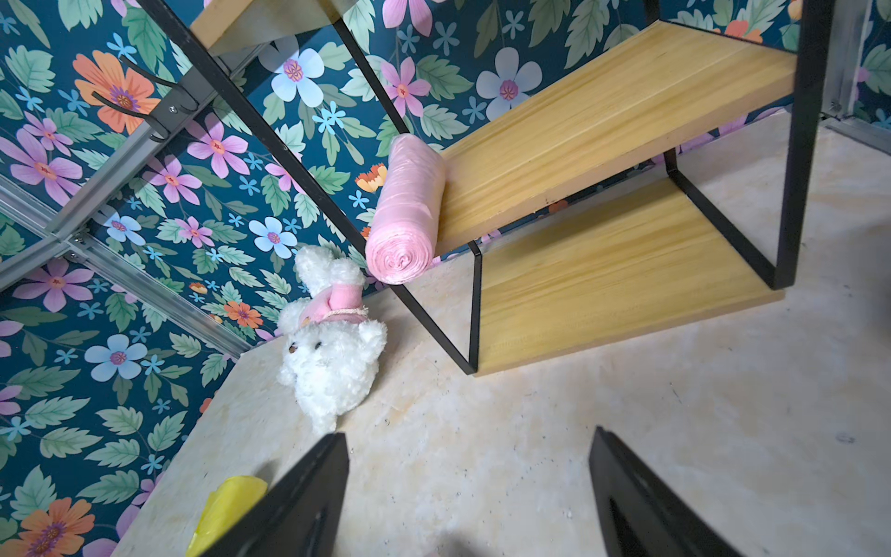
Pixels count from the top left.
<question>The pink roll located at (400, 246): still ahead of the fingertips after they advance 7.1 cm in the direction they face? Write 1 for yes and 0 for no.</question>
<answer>1</answer>
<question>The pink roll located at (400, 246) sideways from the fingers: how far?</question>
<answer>Left 4.5 cm</answer>
